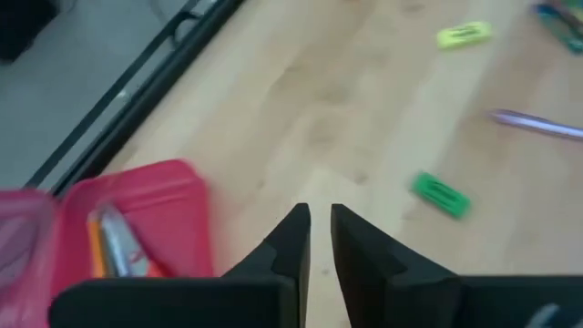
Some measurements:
- Sweeping a ruler's edge top-to-bottom across the picture, which object does it meet first, the purple pen at column 505, row 117 or the green eraser at column 430, row 188?
= the purple pen
- Suppose the lens faces north horizontally: is the purple pen at column 505, row 117 more to the west or east of the image centre?
= east
- Which of right or left would make the claim 'the purple pen at column 505, row 117 isn't on the gripper's ___' a lie, judging by the camera view?
= right
